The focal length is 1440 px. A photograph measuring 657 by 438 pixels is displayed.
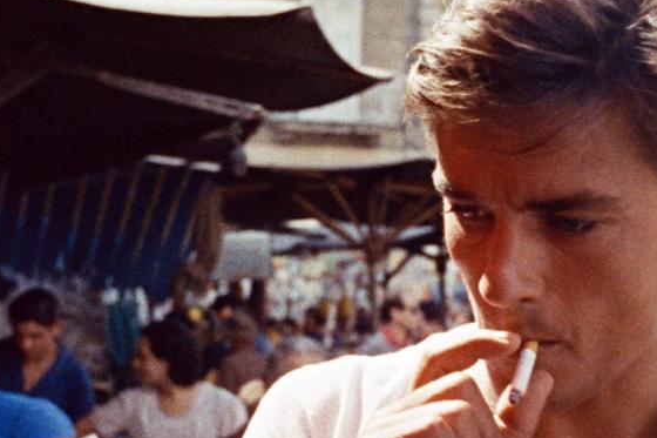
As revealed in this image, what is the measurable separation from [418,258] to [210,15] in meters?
26.4

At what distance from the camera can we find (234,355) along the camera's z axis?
7975 mm

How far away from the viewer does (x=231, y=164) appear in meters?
7.55

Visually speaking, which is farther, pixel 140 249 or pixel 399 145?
pixel 399 145

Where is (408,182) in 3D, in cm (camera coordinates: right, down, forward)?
(66, -30, 1181)

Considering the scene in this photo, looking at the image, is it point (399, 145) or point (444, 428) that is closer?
point (444, 428)

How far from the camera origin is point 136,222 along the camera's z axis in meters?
12.5

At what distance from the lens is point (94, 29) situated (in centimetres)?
560

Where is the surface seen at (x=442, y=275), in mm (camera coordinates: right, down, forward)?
(1182, 582, 14814)

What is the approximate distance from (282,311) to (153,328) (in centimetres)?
2022

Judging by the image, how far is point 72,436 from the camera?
13.1ft

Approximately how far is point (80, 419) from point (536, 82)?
497 centimetres

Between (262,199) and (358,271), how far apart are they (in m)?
10.8

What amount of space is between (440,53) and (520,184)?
179mm

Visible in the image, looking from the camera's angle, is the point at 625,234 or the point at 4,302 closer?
the point at 625,234

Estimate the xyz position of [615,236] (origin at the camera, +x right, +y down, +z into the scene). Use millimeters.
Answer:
(299, 18, 1489)

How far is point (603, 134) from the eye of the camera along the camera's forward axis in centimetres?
150

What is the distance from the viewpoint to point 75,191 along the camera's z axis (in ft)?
39.0

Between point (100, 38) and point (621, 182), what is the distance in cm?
447

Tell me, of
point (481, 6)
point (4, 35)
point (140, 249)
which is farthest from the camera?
point (140, 249)

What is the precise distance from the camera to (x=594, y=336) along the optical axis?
151 centimetres

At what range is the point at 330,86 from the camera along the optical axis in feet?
21.3

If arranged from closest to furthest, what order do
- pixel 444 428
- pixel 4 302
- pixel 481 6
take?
pixel 444 428 < pixel 481 6 < pixel 4 302
